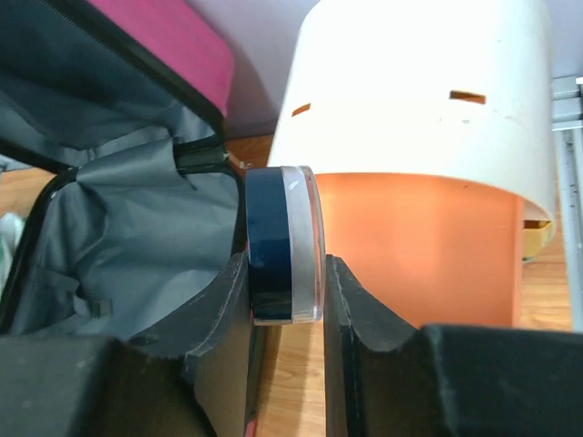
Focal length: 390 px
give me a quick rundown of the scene The gripper is holding a small navy and white object between its two dark fingers. Behind it are a white and orange container on the right and an open grey-lined fabric bag or bin with some pink on the left. The floor looks like wood.
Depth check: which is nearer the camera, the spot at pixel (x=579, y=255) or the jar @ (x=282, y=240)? the jar @ (x=282, y=240)
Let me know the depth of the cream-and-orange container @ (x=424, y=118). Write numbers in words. twenty-four centimetres
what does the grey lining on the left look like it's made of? thin woven fabric, maybe nylon
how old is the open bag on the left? can't tell from the photo
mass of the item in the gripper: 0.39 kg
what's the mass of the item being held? The held item's mass is 0.39 kg.
